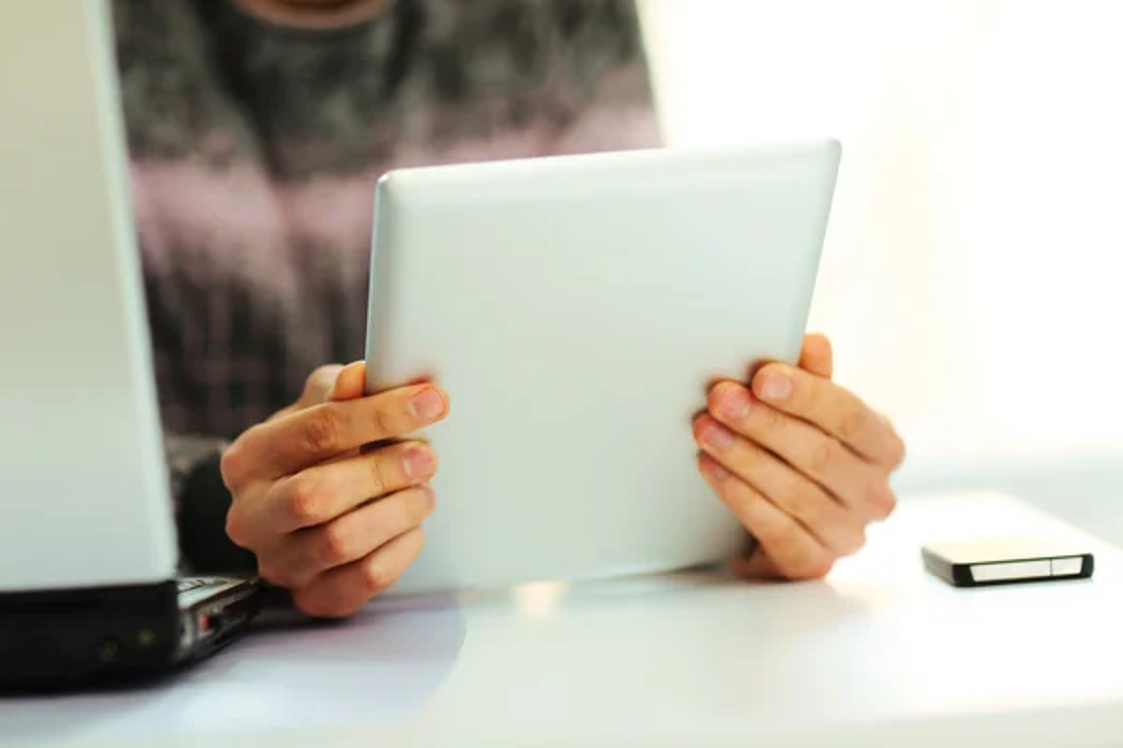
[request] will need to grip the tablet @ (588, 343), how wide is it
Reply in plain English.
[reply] The width of the tablet @ (588, 343) is 18.9 cm.
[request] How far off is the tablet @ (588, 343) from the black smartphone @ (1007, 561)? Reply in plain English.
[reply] The direct distance between the black smartphone @ (1007, 561) and the tablet @ (588, 343) works out to 19.9 cm.
